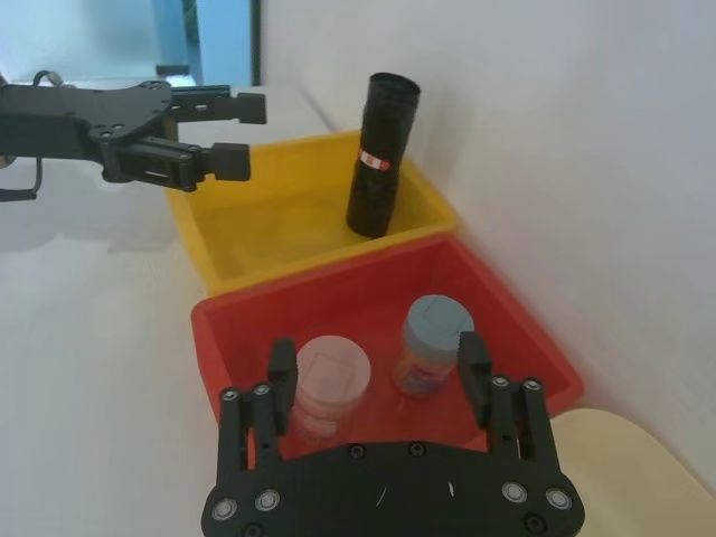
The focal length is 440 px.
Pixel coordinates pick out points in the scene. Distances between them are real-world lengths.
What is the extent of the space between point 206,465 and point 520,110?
35.1 cm

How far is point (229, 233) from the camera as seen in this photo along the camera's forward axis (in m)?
0.459

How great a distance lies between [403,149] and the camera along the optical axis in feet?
1.335

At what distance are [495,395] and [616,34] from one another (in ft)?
0.796

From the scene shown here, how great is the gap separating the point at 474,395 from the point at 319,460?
0.209 feet

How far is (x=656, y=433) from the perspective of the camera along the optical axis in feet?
0.983

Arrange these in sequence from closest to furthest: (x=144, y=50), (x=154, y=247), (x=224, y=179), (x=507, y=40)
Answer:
(x=224, y=179)
(x=507, y=40)
(x=154, y=247)
(x=144, y=50)

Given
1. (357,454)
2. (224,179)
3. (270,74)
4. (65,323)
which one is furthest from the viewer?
(270,74)

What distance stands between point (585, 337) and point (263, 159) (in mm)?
347

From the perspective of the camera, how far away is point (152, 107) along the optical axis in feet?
0.799

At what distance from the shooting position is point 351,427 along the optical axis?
323mm

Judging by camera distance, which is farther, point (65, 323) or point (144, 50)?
point (144, 50)

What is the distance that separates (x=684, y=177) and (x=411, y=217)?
0.252 meters

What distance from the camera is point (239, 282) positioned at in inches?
13.07

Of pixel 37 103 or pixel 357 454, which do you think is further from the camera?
pixel 37 103

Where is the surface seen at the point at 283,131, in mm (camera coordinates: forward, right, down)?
(613, -107, -191)

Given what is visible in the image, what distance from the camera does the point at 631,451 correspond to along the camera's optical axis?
0.960 feet

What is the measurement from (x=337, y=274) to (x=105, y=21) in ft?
6.248

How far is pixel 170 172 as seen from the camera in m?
0.215

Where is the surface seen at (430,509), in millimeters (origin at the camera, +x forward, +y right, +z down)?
(99, 16, 55)

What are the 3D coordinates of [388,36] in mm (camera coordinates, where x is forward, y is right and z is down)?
(464, 31, -247)

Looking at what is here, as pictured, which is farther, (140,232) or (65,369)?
(140,232)

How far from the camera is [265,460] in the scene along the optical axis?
127 mm
